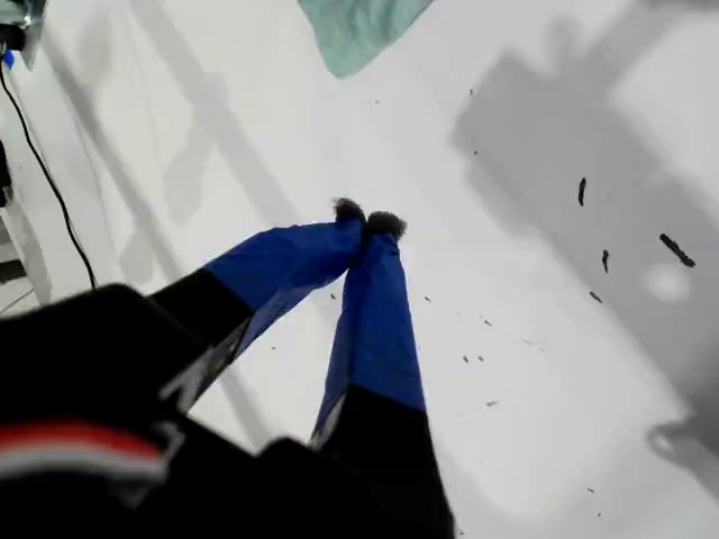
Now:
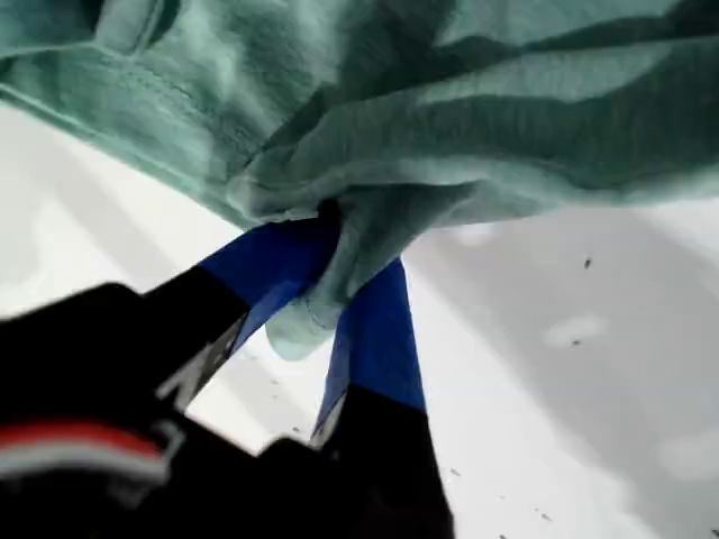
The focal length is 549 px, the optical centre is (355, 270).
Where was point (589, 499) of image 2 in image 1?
[541, 308]
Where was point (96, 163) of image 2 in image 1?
[238, 104]
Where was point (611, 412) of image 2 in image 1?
[535, 204]
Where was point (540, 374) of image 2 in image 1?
[486, 183]
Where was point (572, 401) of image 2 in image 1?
[509, 202]
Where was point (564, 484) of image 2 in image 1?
[521, 297]
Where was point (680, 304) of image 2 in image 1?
[552, 91]
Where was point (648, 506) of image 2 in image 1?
[584, 303]
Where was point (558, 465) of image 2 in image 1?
[513, 275]
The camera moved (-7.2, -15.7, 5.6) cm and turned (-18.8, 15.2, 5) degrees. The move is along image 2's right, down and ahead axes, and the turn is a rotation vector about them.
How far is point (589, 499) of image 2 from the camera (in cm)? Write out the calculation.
Same point in image 1: (541, 308)
Lens distortion: small
Without the rotation = (541, 308) rotated by (18.8, -15.2, -5) degrees = (386, 116)
Shift in y = 116 − 499 = -383 px
Pixels from centre = 116 − 270 = -154 px
Depth = (focal length × move down − pixels from centre × move ahead) / shift = (549 × (-15.7) − (-154) × 5.6) / (-383) = (-8619.3 − (-862.4)) / (-383) = -7756.9 / (-383) = 20.3 cm
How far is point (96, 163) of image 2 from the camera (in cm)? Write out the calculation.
Same point in image 1: (238, 104)
Lens distortion: small
Without the rotation = (238, 104) rotated by (18.8, -15.2, -5) degrees = (2, -137)
Shift in y = -137 − 163 = -300 px
Pixels from centre = -137 − 270 = -407 px
Depth = (focal length × move down − pixels from centre × move ahead) / shift = (549 × (-15.7) − (-407) × 5.6) / (-300) = (-8619.3 − (-2279.2)) / (-300) = -6340.1 / (-300) = 21.1 cm
